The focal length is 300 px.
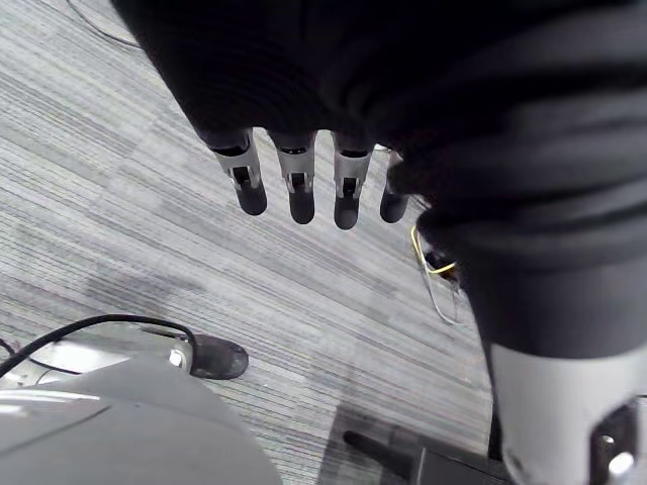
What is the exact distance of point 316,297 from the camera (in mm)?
648

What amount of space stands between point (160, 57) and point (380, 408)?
71.4 centimetres

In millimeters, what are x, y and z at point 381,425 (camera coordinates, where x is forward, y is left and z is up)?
(648, -104, -368)

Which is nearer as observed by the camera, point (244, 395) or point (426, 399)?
point (244, 395)

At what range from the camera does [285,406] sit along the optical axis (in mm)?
565

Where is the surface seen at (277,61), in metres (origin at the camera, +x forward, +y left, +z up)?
(0.062, 0.012, 0.040)

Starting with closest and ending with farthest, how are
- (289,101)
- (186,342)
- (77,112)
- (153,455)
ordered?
(289,101)
(153,455)
(186,342)
(77,112)

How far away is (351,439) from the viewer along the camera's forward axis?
23.48 inches

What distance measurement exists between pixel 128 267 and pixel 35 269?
11.8cm

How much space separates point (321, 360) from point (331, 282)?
16.4cm

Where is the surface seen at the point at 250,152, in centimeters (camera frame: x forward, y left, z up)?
(12.8, 3.5, 4.3)

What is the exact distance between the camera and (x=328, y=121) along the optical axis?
84 mm

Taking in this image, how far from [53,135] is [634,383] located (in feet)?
2.378

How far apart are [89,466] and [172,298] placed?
48.1 centimetres

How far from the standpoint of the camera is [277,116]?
0.083m

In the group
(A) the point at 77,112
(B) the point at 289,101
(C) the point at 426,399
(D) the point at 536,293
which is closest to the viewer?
(D) the point at 536,293

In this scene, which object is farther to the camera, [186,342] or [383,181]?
[383,181]

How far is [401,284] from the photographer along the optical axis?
2.486 ft

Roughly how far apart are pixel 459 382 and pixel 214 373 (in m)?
0.591

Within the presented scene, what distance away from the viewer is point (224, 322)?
551mm

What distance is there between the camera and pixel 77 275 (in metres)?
0.468

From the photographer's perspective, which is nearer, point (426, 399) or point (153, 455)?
point (153, 455)

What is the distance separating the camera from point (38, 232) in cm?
45.8
